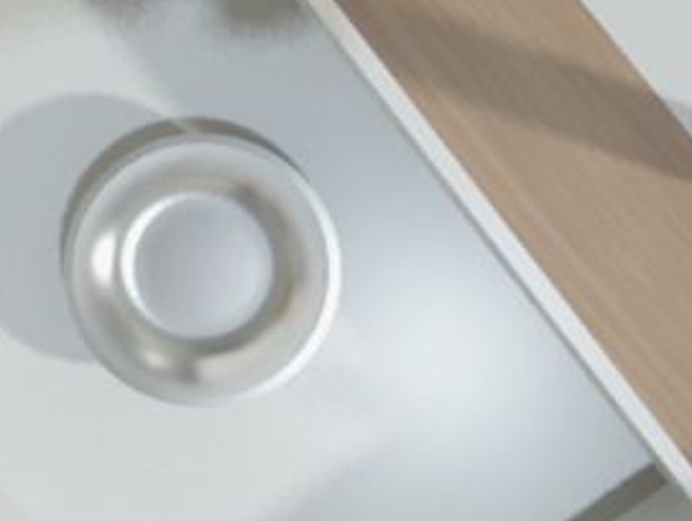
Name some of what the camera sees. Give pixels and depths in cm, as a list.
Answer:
- tray (113, 506): 42.2 cm
- bowl (200, 269): 40.8 cm

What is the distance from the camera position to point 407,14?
40.9 cm

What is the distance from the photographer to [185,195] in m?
0.404

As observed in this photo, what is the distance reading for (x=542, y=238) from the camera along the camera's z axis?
42.3 centimetres

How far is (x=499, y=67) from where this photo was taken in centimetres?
41.4
